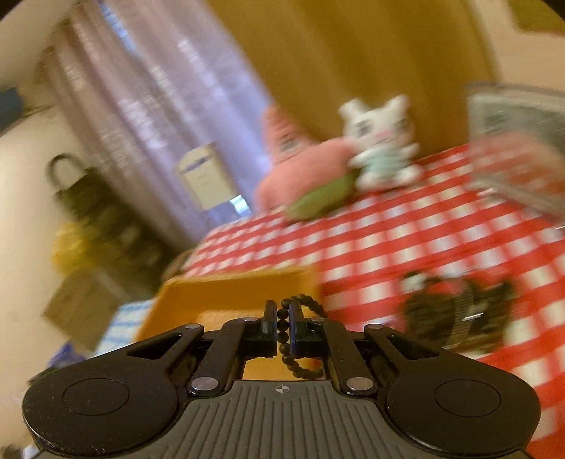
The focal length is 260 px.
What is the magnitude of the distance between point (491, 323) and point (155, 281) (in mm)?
2321

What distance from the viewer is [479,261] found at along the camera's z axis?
0.883ft

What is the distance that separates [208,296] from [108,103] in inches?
71.95

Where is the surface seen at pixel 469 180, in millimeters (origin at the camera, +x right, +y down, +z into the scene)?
(311, -104, 350)

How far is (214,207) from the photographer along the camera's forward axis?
1738 millimetres

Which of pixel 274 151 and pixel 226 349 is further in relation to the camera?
pixel 274 151

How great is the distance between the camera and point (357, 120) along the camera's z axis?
448 mm

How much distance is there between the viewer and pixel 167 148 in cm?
157.0

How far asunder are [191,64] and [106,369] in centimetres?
161.8

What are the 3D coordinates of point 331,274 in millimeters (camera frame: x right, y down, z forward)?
(77, 48, 407)

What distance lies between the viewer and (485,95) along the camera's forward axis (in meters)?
0.246

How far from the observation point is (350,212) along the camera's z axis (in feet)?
1.642

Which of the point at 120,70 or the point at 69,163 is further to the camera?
the point at 69,163

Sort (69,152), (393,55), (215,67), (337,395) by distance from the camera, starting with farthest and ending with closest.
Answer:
1. (69,152)
2. (215,67)
3. (393,55)
4. (337,395)

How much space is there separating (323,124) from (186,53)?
3.989ft

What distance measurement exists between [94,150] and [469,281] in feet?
7.936

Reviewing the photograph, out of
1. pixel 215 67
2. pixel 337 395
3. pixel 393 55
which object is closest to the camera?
pixel 337 395

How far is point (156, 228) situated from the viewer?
211.2cm

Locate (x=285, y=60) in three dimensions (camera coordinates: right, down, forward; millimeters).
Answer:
(7, -368, 442)

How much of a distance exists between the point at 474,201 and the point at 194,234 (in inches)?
77.55

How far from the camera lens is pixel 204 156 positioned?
1494 mm

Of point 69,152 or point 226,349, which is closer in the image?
point 226,349

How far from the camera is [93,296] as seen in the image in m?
1.328
